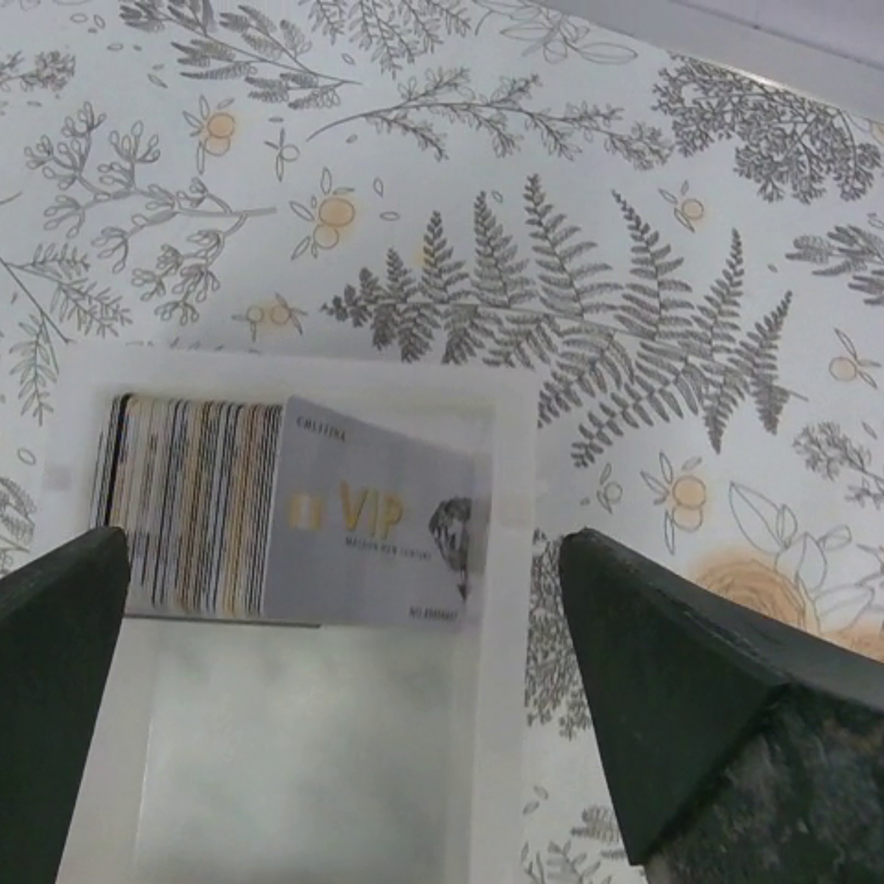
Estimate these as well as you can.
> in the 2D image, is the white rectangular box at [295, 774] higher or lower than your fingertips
Lower
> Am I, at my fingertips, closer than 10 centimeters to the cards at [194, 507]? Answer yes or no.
Yes
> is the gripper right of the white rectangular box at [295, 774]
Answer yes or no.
Yes
